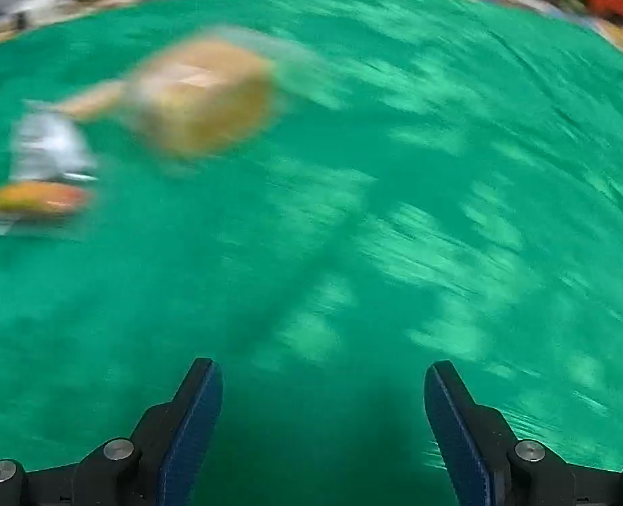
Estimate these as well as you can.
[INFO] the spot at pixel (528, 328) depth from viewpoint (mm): 155
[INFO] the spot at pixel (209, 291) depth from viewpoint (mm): 170
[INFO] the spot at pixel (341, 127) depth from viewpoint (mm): 244
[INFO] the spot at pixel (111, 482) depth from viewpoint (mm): 61
